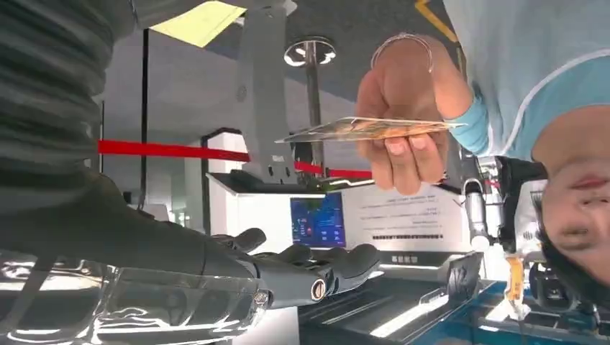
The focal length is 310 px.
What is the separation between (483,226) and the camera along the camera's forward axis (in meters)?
1.688

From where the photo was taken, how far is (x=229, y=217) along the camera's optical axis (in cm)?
376.1

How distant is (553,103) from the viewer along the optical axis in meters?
0.572

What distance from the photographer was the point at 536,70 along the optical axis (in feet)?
1.891

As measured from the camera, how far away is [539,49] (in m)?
0.571

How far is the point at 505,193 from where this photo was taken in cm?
166.5

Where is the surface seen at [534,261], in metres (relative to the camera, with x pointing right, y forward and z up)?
(1.202, 1.610, -0.454)

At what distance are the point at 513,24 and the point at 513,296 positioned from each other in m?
1.529

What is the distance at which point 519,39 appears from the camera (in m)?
0.595

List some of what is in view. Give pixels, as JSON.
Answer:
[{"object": "card", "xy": [367, 129]}]

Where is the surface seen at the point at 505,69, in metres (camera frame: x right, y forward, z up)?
(0.402, 0.619, 0.213)

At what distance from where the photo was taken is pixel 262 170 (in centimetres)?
143.8
